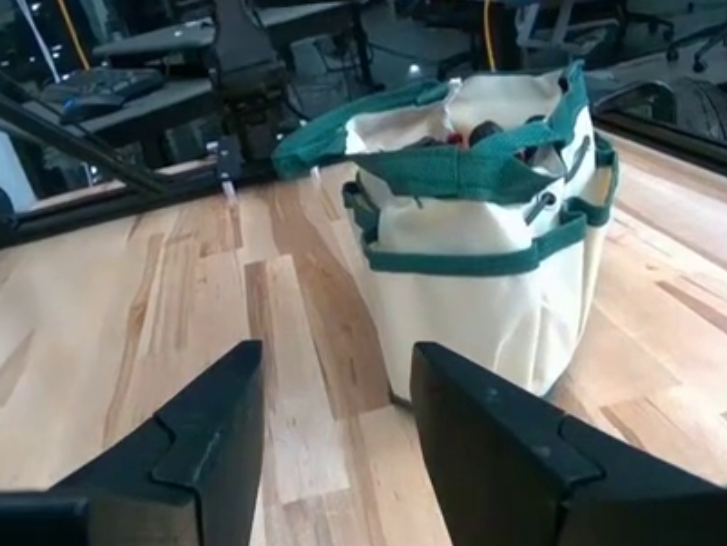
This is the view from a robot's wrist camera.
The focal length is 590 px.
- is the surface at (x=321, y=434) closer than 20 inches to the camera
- yep
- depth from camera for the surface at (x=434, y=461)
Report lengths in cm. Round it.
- approximately 10 centimeters
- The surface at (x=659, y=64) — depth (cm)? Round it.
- approximately 352 centimeters
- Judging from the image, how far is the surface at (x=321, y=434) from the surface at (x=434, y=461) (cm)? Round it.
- approximately 24 centimeters
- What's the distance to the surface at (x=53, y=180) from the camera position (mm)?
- approximately 2481 millimeters
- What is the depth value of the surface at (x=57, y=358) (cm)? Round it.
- approximately 44 centimeters
